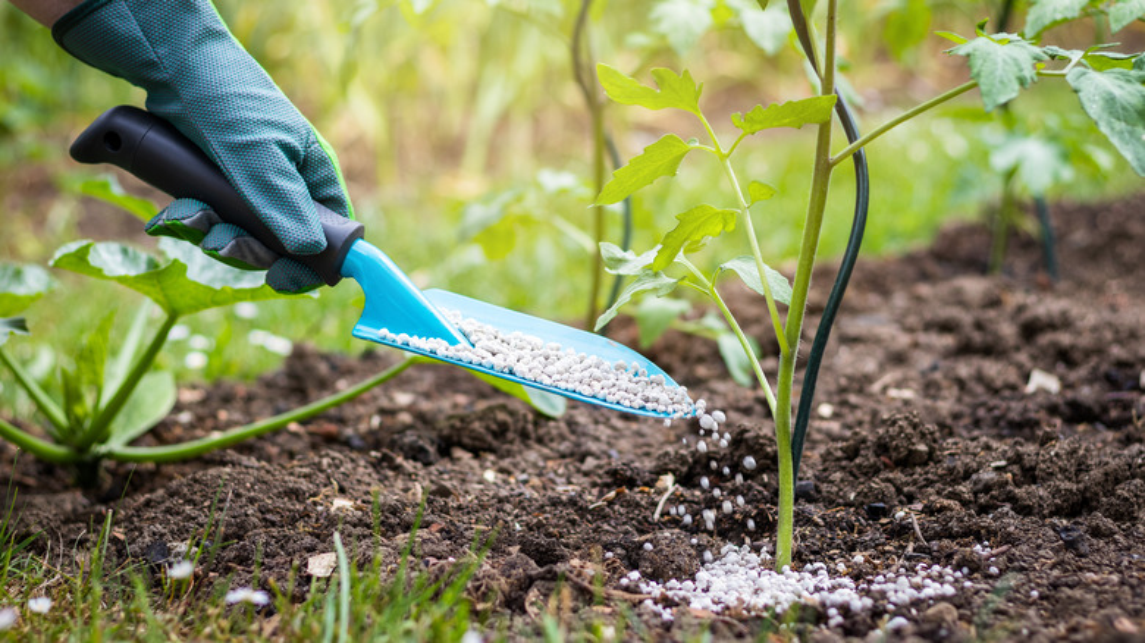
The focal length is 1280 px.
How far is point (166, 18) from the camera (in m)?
0.598
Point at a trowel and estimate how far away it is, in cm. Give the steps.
Position in the image: (339, 256)
Edge pixels: (88, 128), (665, 414)
Apparent size = sqrt((665 - 88)^2 + (414 - 128)^2) = 644 px
True size: about 30.8 cm
Distance = focal length * true size / apparent size = 1280 * 30.8 / 644 = 61.2 cm
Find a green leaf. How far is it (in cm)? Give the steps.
Position in the image: (166, 279)
Edge pixels: (57, 253), (284, 297)
Apparent size = sqrt((284 - 57)^2 + (297 - 253)^2) = 231 px
True size: about 12.0 cm
Distance = focal length * true size / apparent size = 1280 * 12.0 / 231 = 66.5 cm
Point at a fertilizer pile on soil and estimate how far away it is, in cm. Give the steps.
Position in the image: (800, 586)
Edge pixels: (630, 580), (971, 586)
Apparent size = sqrt((971 - 630)^2 + (586 - 580)^2) = 341 px
True size: about 14.4 cm
Distance = focal length * true size / apparent size = 1280 * 14.4 / 341 = 54.1 cm
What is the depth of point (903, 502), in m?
0.613
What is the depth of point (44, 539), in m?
0.627
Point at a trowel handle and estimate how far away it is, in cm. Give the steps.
Position in the image: (200, 179)
Edge pixels: (91, 124), (344, 256)
Apparent size = sqrt((344 - 91)^2 + (256 - 124)^2) = 285 px
True size: about 13.4 cm
Distance = focal length * true size / apparent size = 1280 * 13.4 / 285 = 60.2 cm
